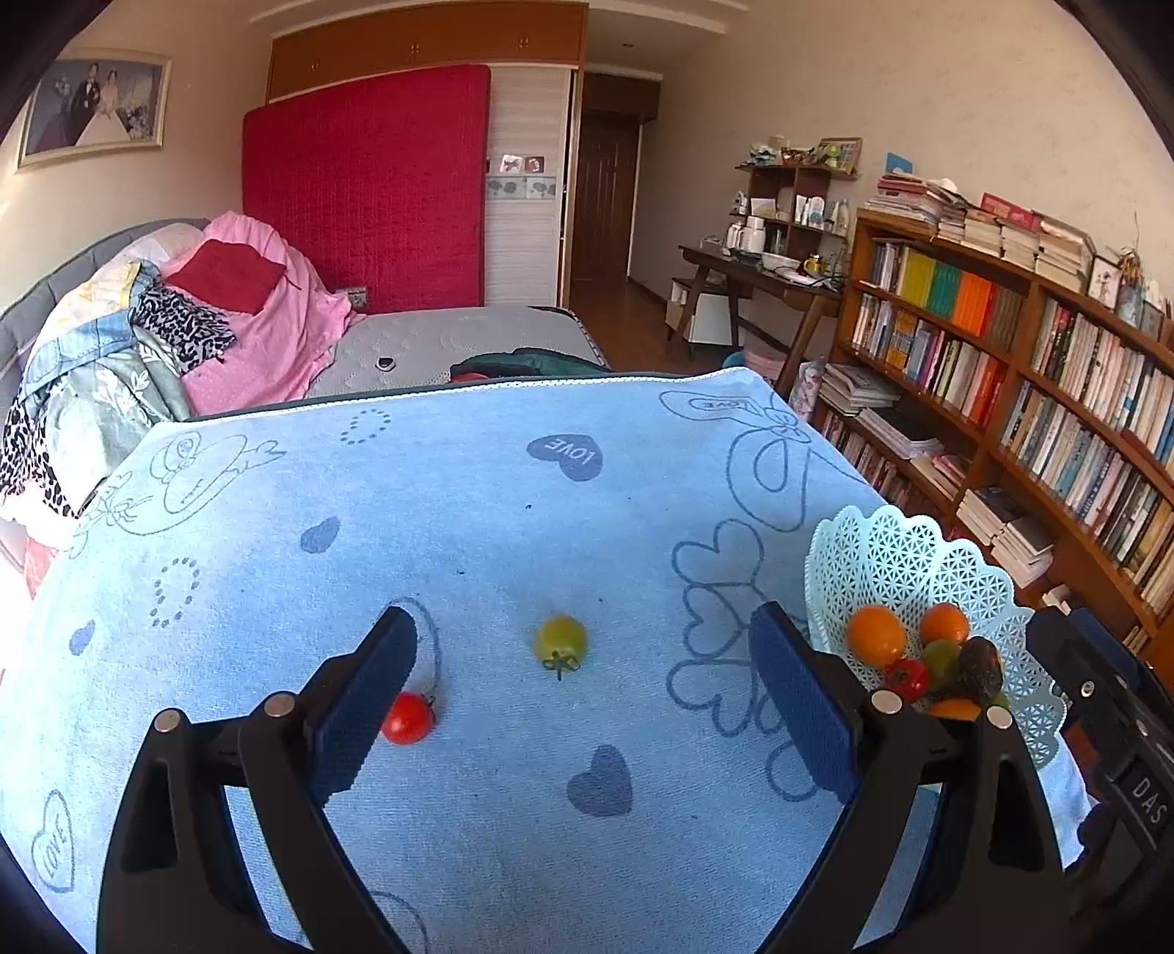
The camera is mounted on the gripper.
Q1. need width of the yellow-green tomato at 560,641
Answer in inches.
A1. about 1.1 in

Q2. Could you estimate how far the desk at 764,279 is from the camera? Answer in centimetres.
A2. about 162.6 cm

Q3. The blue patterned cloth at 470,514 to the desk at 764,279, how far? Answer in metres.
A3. about 1.772 m

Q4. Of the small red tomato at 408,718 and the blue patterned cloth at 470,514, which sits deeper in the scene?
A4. the blue patterned cloth

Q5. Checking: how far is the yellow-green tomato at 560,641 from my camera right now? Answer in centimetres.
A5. about 21.8 cm

